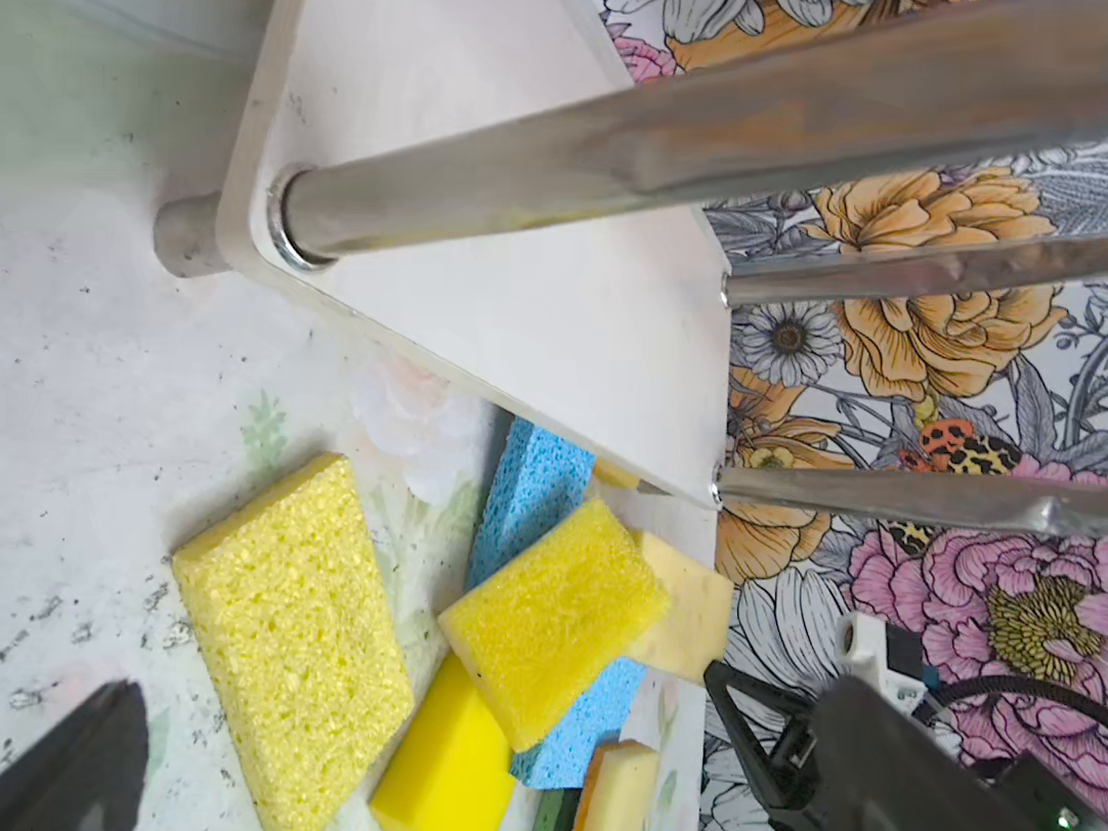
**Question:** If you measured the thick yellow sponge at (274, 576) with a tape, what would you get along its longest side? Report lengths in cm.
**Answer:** About 12.3 cm

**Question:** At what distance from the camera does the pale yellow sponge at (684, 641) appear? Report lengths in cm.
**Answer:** About 47.1 cm

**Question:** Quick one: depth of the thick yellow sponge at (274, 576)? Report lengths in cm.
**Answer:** About 25.4 cm

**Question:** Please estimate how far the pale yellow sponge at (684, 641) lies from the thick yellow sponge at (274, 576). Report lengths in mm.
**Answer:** About 324 mm

